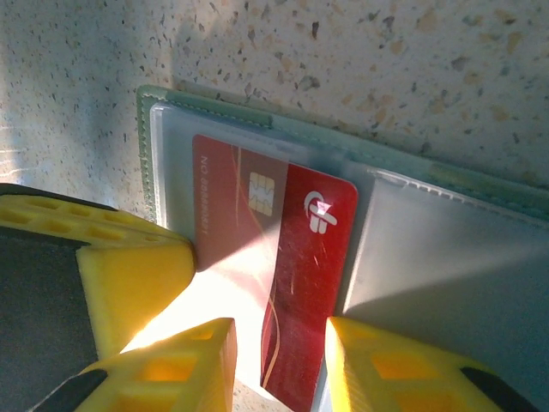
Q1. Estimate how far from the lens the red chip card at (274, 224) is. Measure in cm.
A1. 9.5

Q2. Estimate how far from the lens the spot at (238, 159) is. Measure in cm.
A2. 9.7

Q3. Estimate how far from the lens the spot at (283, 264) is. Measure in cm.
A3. 9.8

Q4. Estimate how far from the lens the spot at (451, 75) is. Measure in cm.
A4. 6.4

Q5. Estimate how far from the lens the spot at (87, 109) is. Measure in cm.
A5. 16.4

